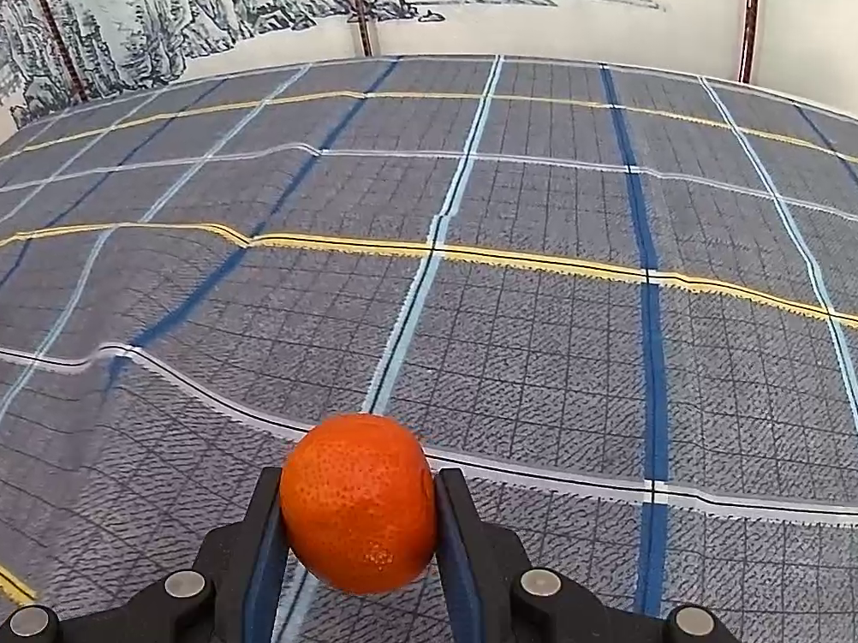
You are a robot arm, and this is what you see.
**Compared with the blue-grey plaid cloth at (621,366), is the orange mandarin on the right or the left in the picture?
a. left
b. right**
a

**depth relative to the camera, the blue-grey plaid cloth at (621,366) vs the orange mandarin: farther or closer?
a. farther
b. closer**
a

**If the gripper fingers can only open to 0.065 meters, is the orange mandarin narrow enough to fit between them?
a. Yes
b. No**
a

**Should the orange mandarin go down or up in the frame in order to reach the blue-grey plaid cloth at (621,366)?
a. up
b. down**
a

